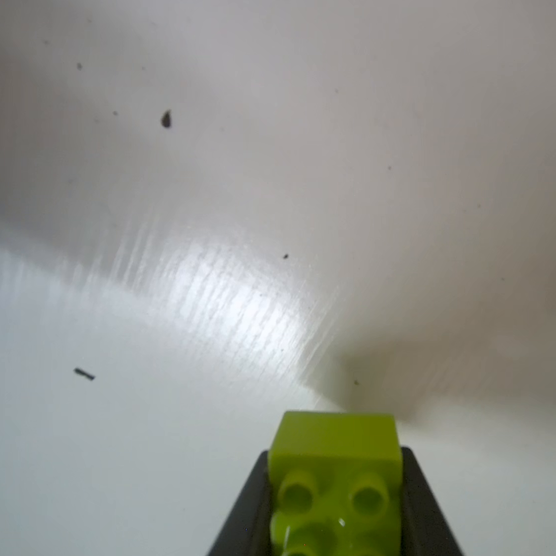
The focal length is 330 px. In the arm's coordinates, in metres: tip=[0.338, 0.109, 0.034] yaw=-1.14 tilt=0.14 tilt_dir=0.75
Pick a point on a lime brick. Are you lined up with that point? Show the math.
Lime brick: at (334, 453)
Where the gripper would land: (328, 475)
Error right in the picture ≈ 0.002 m
Error up in the picture ≈ 0.019 m
Picture right, in the arm's axes = (cos(yaw), sin(yaw)) = (cos(-1.14), sin(-1.14)) = (0.418, -0.909)
Picture up, in the arm's axes = (-sin(yaw), cos(yaw)) = (0.909, 0.418)
Move = error right · picture right + error up · picture up = 0.002 · (0.418, -0.909) + 0.019 · (0.909, 0.418) = (0.018, 0.006) m
Goal = tip + move = (0.338, 0.109) + (0.018, 0.006) = (0.356, 0.115) m
Distance to move = √(0.018² + 0.006²) = 0.019 m
Lined up (within 0.02 m)? 0.019 < 0.02, so yes
